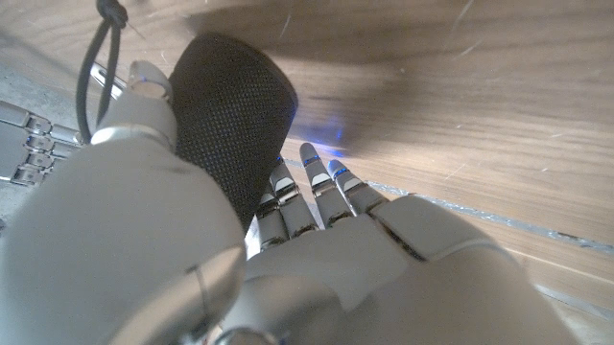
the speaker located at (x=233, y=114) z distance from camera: 105 millimetres
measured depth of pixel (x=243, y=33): 108 millimetres
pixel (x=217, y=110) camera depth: 103 millimetres
